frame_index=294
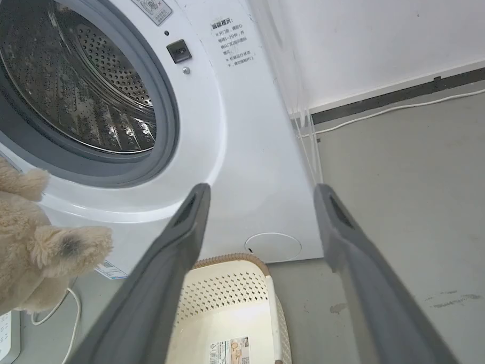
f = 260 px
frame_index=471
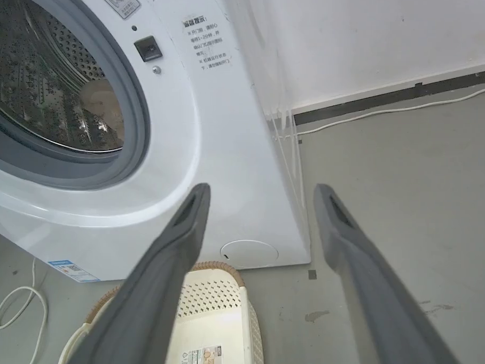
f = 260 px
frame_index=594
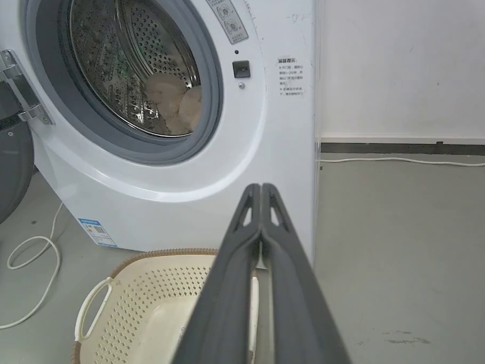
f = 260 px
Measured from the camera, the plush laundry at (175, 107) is 692mm away.
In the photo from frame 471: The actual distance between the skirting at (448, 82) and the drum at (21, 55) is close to 1072mm.
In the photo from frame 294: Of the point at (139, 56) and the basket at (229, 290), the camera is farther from the basket at (229, 290).
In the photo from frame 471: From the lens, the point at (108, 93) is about 600mm away.
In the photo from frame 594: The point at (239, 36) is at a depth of 323mm.
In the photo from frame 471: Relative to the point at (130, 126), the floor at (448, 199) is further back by 206mm.
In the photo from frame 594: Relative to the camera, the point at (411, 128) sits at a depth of 829mm.
